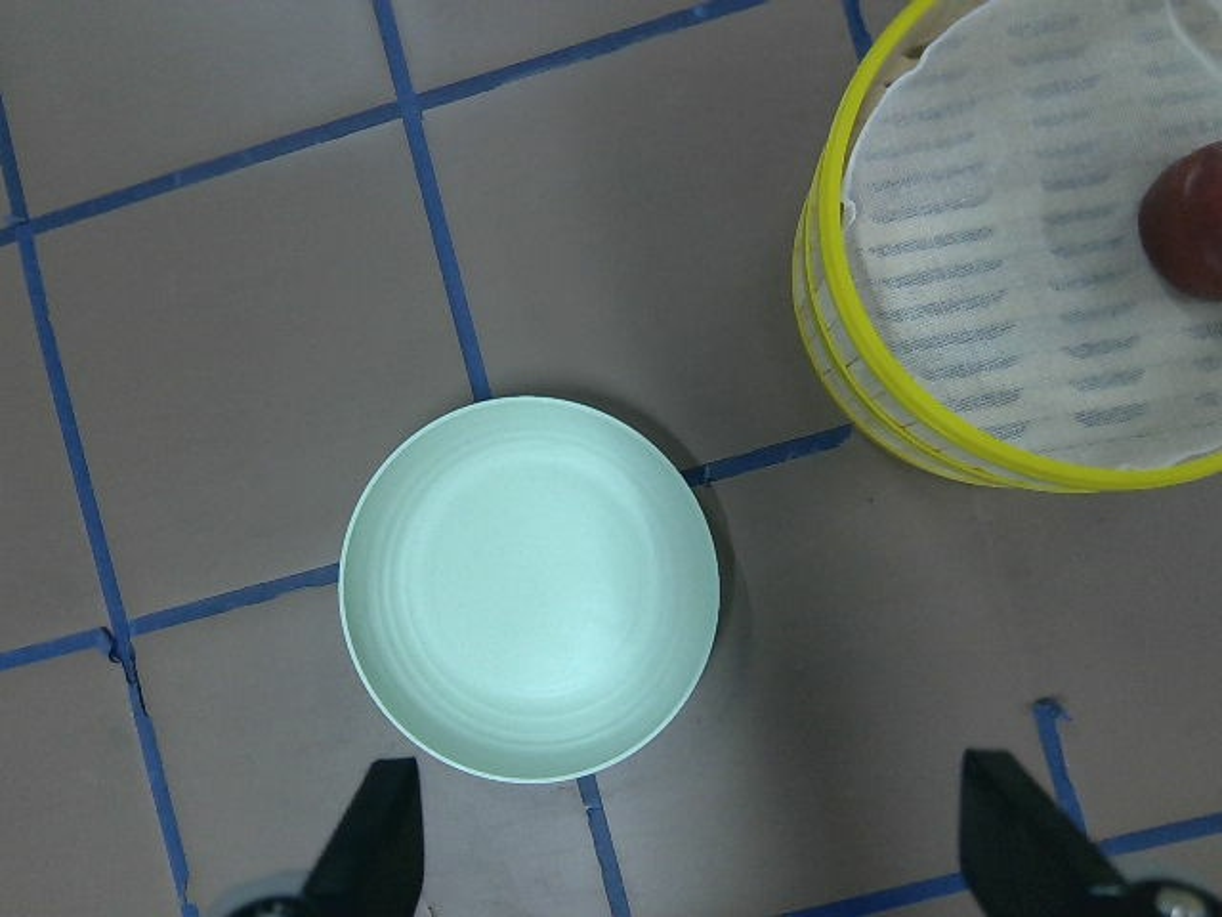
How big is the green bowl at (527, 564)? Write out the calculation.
True size: about 20.0 cm
Opposite edges: (529, 398), (529, 782)
Size in the image = 782 - 398 = 384 px
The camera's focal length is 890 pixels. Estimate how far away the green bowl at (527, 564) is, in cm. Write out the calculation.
Depth = focal length * true size / size in the image = 890 * 20.0 / 384 = 46.4 cm
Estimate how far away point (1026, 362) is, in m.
0.376
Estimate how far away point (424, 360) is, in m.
0.493
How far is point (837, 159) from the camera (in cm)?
35.0
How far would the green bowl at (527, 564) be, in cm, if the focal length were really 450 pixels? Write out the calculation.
Depth = focal length * true size / size in the image = 450 * 20.0 / 384 = 23.4 cm
